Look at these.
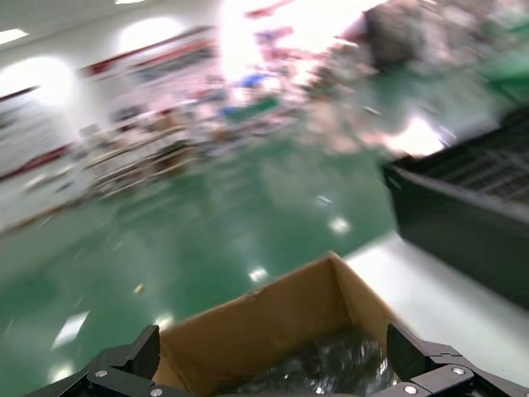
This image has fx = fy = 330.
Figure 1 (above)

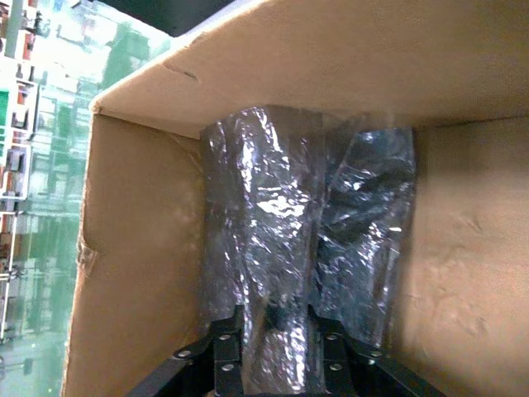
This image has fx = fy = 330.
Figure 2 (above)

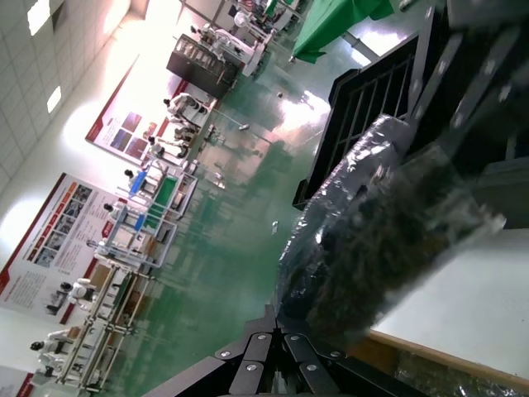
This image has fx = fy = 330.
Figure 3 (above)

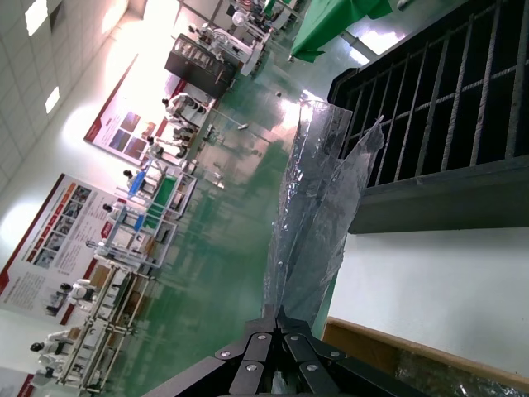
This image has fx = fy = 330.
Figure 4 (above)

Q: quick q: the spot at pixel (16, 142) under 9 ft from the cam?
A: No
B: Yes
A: A
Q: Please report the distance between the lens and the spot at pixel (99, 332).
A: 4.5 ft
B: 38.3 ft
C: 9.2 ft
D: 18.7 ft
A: D
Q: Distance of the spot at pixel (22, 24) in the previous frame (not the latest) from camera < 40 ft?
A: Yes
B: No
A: A
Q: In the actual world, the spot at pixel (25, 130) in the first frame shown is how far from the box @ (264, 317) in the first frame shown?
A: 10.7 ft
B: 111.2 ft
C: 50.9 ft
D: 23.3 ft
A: D
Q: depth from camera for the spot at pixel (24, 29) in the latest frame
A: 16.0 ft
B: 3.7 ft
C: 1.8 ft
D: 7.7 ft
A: A
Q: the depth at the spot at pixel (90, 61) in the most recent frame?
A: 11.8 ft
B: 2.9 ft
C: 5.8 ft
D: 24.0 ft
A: D
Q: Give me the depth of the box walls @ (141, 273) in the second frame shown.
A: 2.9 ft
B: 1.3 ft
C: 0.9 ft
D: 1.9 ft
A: C
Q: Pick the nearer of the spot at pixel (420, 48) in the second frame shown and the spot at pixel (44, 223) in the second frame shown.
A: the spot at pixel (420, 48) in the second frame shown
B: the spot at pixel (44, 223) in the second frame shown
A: A
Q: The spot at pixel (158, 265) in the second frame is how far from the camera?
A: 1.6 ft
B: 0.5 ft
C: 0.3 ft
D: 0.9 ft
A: D
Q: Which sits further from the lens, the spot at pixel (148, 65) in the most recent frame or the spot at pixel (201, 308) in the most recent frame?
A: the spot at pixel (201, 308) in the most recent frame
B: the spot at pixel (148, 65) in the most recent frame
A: B
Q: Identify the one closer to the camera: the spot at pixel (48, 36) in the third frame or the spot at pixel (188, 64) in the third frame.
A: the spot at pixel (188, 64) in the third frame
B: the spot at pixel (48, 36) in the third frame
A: B
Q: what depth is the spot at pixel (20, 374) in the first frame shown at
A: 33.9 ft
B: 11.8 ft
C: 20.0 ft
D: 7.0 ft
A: D
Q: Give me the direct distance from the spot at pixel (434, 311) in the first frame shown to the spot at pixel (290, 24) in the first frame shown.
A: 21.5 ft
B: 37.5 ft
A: A
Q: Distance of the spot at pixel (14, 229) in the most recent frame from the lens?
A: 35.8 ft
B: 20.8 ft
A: B
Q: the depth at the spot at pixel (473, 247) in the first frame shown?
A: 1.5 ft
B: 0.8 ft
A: A
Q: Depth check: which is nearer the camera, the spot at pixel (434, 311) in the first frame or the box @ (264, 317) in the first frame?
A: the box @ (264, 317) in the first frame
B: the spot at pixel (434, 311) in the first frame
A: A
